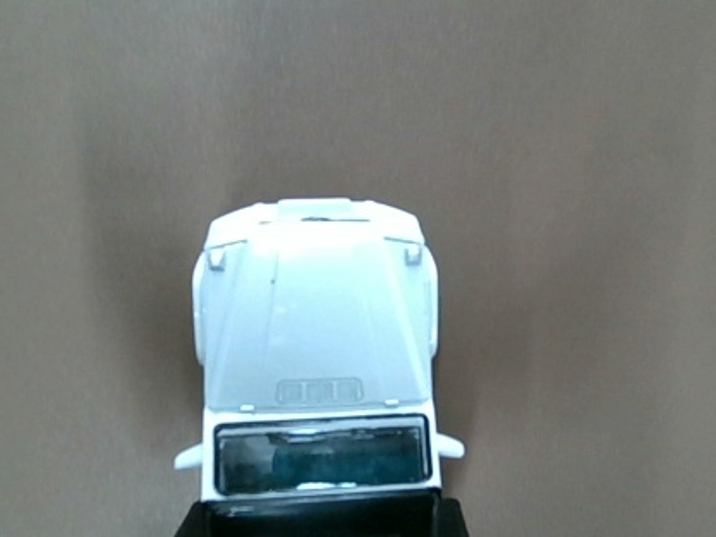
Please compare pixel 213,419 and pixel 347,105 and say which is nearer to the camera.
pixel 213,419
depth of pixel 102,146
15 cm
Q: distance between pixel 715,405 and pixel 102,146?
17 cm
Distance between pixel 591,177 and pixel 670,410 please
6 cm
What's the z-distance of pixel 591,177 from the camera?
16 cm
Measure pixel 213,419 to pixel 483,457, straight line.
7 cm
